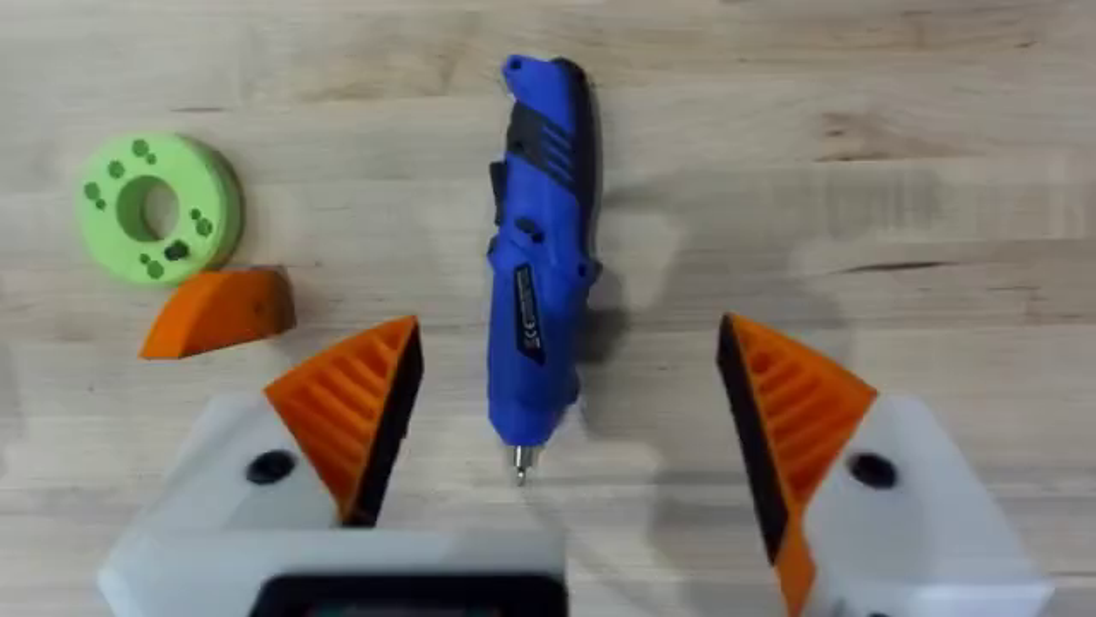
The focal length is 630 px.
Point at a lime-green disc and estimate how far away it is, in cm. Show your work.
Position in the image: (158, 204)
Endpoints: (76, 208), (245, 208)
Apparent span = 245 − 76 = 169 px
True span ≈ 9.3 cm
Depth = focal length × true span / apparent span = 630 × 9.3 / 169 = 34.7 cm
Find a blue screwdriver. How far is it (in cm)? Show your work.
Position in the image: (540, 257)
Endpoints: (542, 445), (548, 61)
Apparent span = √((548 − 542)² + (445 − 61)²) = 384 px
True span ≈ 19.7 cm
Depth = focal length × true span / apparent span = 630 × 19.7 / 384 = 32.3 cm
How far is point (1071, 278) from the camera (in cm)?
33.5
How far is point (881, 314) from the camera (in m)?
0.345
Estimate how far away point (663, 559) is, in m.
0.364
